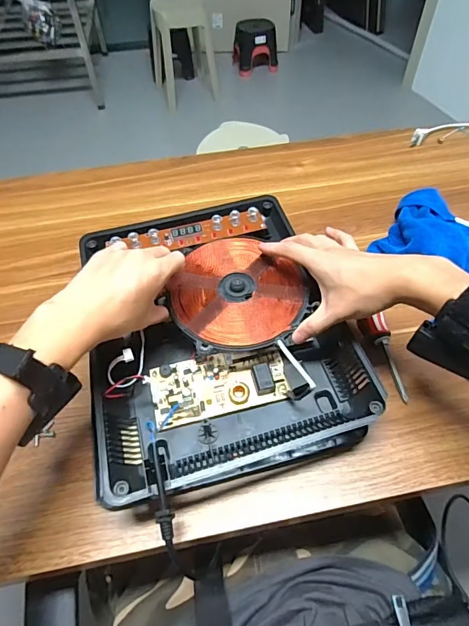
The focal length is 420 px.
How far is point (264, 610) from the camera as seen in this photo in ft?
1.413

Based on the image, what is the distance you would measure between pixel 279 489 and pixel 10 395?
261mm

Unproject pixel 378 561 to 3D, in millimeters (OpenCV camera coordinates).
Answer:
(162, 279, 480)

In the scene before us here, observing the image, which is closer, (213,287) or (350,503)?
(350,503)

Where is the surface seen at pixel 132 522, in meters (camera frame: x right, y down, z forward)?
(-0.096, 0.197, 0.403)

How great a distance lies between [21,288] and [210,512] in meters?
0.385

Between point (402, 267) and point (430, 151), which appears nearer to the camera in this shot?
point (402, 267)

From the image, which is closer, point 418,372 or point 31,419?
point 31,419

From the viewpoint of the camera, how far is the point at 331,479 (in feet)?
1.367

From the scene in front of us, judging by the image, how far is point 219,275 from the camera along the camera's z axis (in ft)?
1.590

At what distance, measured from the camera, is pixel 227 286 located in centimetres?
47.2

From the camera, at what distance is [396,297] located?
1.241 ft

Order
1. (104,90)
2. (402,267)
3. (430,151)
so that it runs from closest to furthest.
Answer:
(402,267) → (430,151) → (104,90)

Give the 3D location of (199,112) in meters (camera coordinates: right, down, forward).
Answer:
(-0.220, -1.258, 2.570)

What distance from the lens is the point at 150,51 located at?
2.344m

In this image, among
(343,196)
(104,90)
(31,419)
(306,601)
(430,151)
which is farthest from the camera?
(104,90)

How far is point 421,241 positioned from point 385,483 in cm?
28.8

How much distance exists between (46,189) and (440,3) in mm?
2431

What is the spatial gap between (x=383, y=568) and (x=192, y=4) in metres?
2.683

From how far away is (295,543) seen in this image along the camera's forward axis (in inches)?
19.90

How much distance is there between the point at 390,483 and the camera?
16.30 inches

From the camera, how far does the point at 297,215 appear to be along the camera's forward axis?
64.3cm

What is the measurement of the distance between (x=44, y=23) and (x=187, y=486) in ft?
8.230
